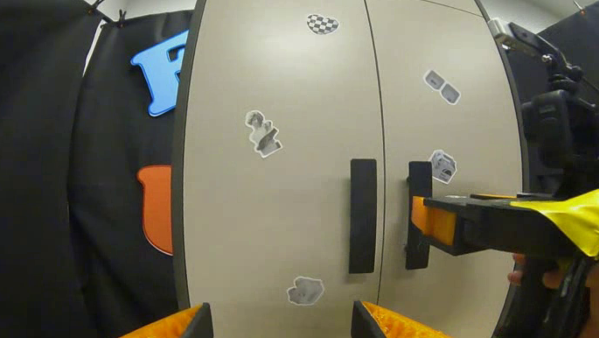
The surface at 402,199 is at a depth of 13 inches.
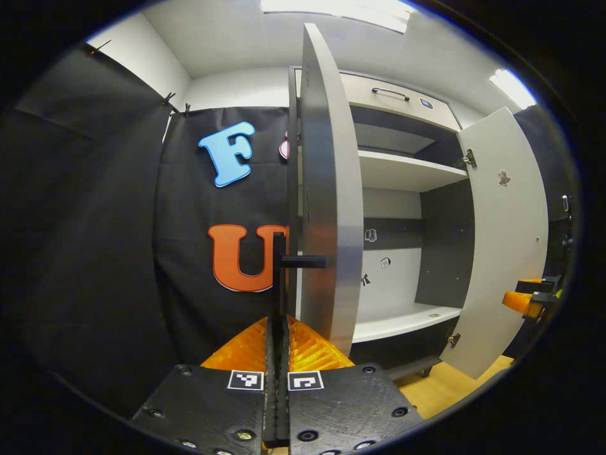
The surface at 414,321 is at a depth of 15 inches.
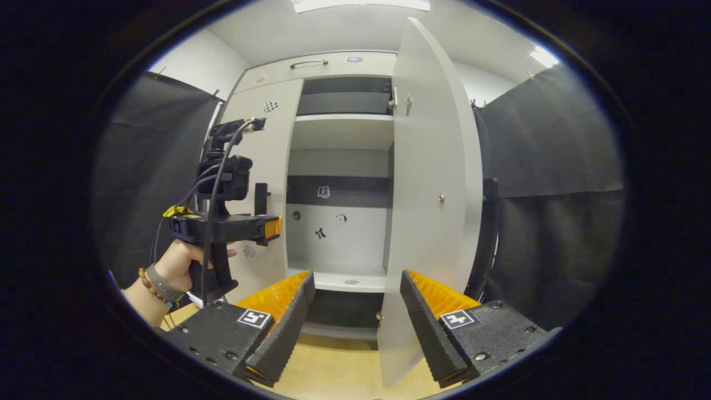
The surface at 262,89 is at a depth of 15 inches.
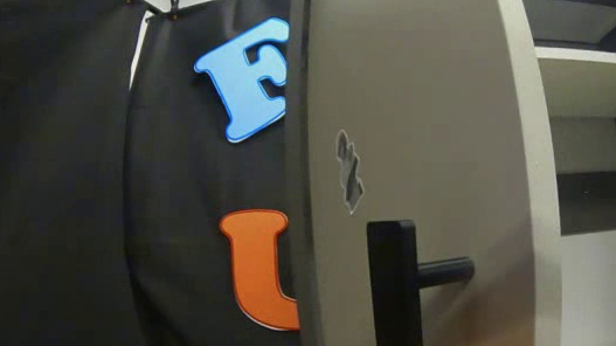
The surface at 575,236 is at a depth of 19 inches.
